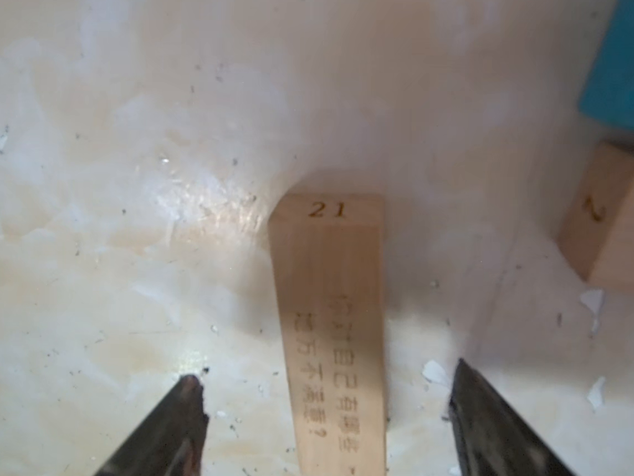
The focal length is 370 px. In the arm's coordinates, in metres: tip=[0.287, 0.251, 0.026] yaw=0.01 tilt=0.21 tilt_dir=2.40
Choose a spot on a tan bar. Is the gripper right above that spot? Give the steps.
Tan bar: at (336, 339)
Where the gripper would land: (332, 396)
Gap right in the image: about 0.001 m
Gap up in the image: about 0.016 m
Image right, in the arm's axes = (cos(yaw), sin(yaw)) = (cos(0.01), sin(0.01)) = (1.000, 0.010)
Image up, in the arm's axes = (-sin(yaw), cos(yaw)) = (-0.010, 1.000)
Move = gap right * image right + gap up * image up = 0.001 * (1.000, 0.010) + 0.016 * (-0.010, 1.000) = (0.001, 0.016) m
New position = tip + move = (0.287, 0.251) + (0.001, 0.016) = (0.288, 0.267) m
Distance to move = sqrt(0.001^2 + 0.016^2) = 0.016 m
Lined up (within 0.02 m)? 0.016 < 0.02, so yes
